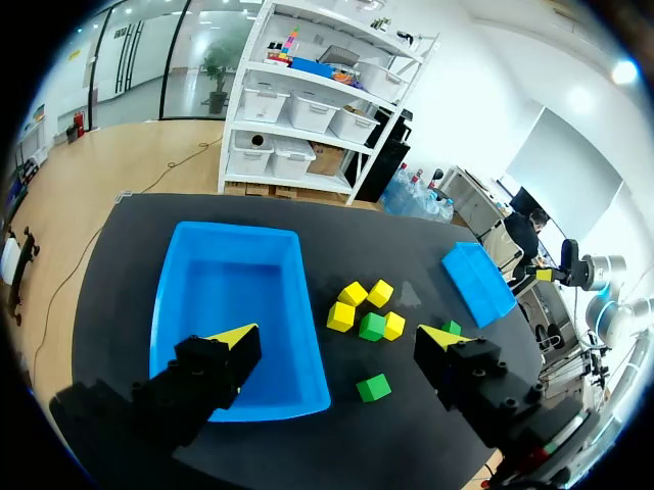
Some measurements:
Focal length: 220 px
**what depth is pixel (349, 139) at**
Depth: 146 cm.

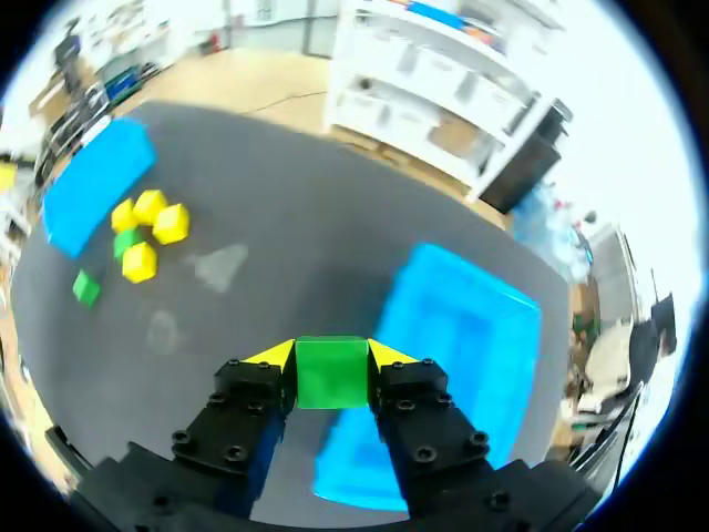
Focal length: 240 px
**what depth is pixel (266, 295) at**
Depth: 23 cm.

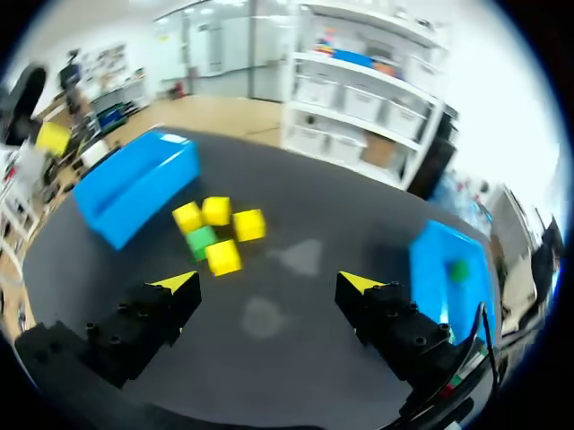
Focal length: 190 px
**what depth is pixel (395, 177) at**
Depth: 141 cm.

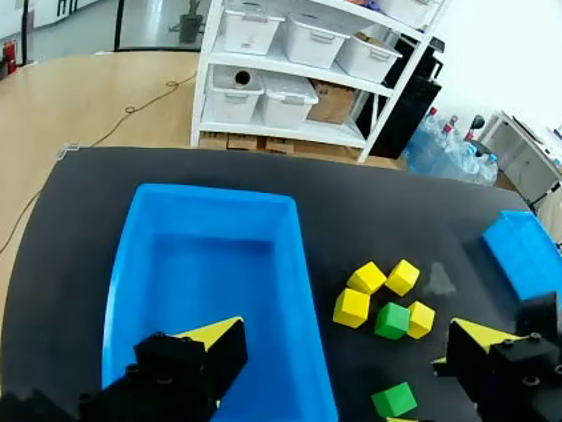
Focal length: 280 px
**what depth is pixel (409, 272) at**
Depth: 32 cm.

